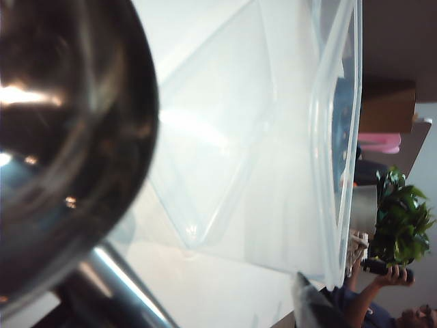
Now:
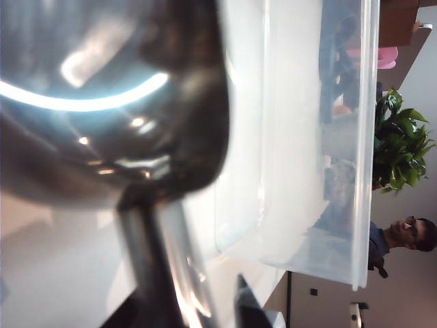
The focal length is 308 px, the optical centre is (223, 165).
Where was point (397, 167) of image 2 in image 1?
[401, 239]
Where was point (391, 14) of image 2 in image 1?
[392, 104]
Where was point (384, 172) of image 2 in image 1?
[389, 243]
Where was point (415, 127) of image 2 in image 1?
[417, 203]
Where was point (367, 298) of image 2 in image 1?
out of view
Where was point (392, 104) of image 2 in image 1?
[394, 180]
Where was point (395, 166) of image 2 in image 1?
[399, 237]
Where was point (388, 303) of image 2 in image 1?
out of view
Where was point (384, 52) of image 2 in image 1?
[388, 137]
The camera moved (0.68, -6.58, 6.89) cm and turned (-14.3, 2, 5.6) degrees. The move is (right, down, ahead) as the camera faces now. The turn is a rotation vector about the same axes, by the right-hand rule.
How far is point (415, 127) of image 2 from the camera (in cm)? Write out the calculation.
Match in image 1: (417, 203)
Lens distortion: small
Without the rotation = (417, 203) rotated by (14.3, -2, -5.6) degrees = (403, 107)
Shift in y = 107 - 127 = -20 px
Pixels from centre = 107 - 165 = -58 px
Depth = (focal length × move down - pixels from centre × move ahead) / shift = (308 × (-6.58) - (-58) × 6.89) / (-20) = (-2026.64 - (-399.62)) / (-20) = -1627.02 / (-20) = 81.4 cm
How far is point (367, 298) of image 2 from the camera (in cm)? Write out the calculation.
Match in image 1: out of view, so can't triangulate
Depth ≈ 356.2 cm
